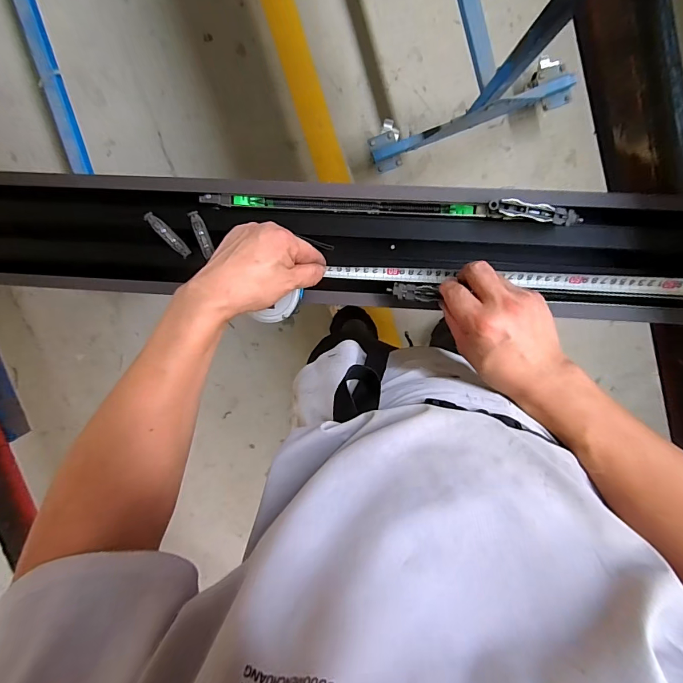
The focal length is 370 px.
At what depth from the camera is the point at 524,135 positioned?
1.147 m

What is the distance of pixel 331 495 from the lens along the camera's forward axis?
278 mm

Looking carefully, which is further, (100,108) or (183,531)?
(183,531)

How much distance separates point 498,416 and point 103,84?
155.1 centimetres

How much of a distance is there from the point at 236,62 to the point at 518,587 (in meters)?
1.457

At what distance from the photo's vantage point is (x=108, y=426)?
0.988ft

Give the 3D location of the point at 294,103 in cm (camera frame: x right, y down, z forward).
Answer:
(-15.6, -79.3, 115.9)

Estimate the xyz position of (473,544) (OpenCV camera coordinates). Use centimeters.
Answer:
(8.1, 12.2, 24.3)

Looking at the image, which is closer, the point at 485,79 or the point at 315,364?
the point at 315,364

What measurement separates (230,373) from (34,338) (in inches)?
29.08

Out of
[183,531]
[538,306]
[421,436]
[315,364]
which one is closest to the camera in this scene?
[421,436]

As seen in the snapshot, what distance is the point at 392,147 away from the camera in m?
1.064

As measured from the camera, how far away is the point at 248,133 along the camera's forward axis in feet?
3.770

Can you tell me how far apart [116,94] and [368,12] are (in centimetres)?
87.0

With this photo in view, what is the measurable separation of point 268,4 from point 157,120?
1.699 ft

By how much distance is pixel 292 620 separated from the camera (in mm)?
213

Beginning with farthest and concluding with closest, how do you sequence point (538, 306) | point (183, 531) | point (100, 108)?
point (183, 531)
point (100, 108)
point (538, 306)

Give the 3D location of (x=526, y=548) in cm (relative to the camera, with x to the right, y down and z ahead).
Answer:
(11.5, 12.6, 24.5)

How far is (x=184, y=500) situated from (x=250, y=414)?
1.326 ft

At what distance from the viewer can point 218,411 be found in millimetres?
1527

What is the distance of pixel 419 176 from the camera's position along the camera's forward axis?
1.198 m

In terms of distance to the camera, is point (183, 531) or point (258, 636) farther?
point (183, 531)

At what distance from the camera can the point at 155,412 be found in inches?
12.10
